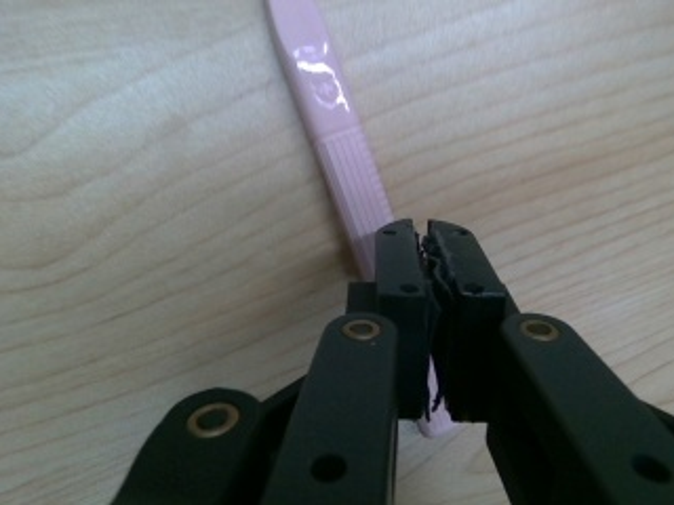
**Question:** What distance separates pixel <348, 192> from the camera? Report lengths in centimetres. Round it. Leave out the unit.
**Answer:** 11

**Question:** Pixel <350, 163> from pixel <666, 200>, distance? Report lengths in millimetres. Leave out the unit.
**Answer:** 98

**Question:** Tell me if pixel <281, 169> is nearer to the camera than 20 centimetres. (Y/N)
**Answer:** Y

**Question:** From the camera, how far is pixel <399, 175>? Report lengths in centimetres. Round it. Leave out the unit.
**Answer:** 12

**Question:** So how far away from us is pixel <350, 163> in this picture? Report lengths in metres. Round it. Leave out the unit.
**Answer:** 0.11

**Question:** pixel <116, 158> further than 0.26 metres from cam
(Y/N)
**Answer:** N

